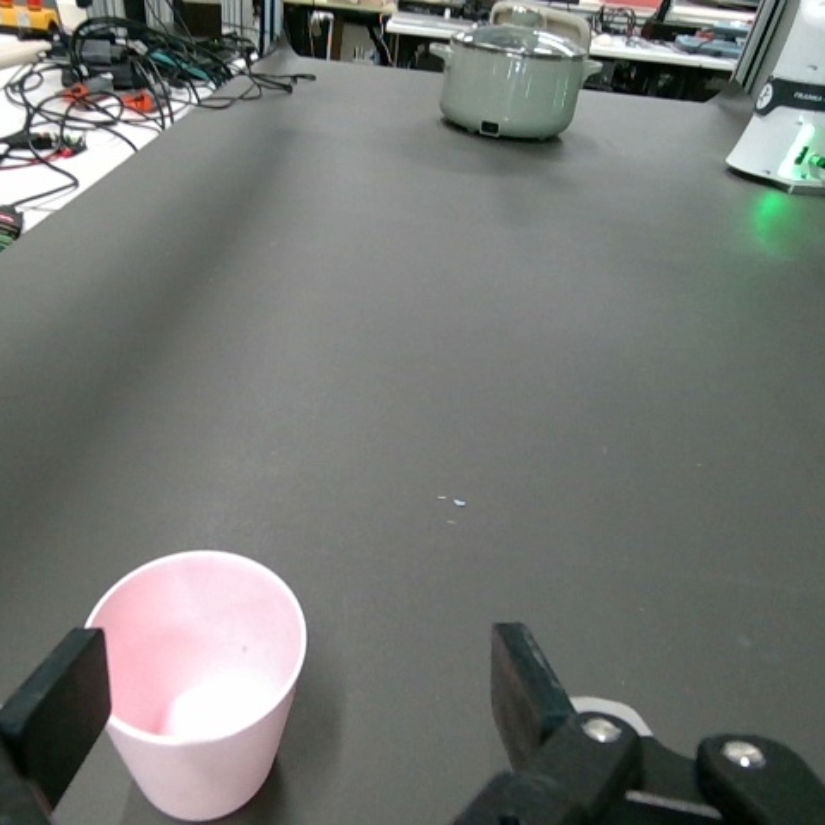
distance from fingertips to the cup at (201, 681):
14.7 centimeters.
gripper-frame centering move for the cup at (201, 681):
Left by 5.3 centimeters, then down by 6.3 centimeters.
